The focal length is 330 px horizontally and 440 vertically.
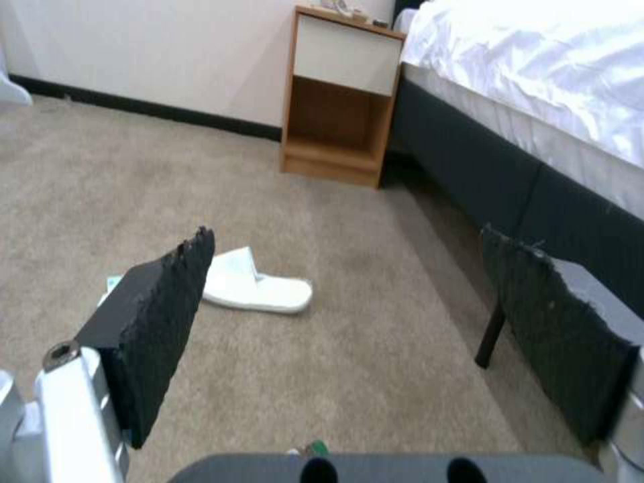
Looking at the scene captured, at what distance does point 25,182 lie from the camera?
2.889ft

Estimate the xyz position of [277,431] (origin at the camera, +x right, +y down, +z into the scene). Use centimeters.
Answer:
(-7.0, 22.0, 50.8)

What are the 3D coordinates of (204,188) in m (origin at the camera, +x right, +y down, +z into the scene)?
(-0.376, -0.129, 1.051)

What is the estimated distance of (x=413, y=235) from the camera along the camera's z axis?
109.4 centimetres

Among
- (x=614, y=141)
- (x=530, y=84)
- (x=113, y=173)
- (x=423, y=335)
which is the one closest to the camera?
(x=614, y=141)

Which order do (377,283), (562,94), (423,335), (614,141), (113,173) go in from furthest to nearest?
(113,173), (377,283), (423,335), (562,94), (614,141)

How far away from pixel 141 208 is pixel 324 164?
0.662 metres

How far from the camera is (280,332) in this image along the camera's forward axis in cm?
66.1

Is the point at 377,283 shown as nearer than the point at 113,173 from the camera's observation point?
Yes

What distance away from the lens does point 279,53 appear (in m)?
1.425

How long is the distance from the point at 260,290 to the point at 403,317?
33.5 centimetres

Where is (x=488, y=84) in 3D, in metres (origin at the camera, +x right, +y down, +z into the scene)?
(0.354, -0.252, 0.693)

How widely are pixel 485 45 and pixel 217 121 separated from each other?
114.2 centimetres

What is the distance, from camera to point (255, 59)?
1.421 meters

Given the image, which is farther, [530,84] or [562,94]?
[530,84]

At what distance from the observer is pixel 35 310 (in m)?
0.582

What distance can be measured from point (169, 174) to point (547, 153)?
1.028 meters

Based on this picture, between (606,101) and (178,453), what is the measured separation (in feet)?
2.300

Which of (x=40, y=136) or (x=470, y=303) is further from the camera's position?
(x=40, y=136)

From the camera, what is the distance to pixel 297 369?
0.601 metres

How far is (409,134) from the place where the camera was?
1133mm

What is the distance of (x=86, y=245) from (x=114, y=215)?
125 millimetres

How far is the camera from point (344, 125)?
4.902 feet
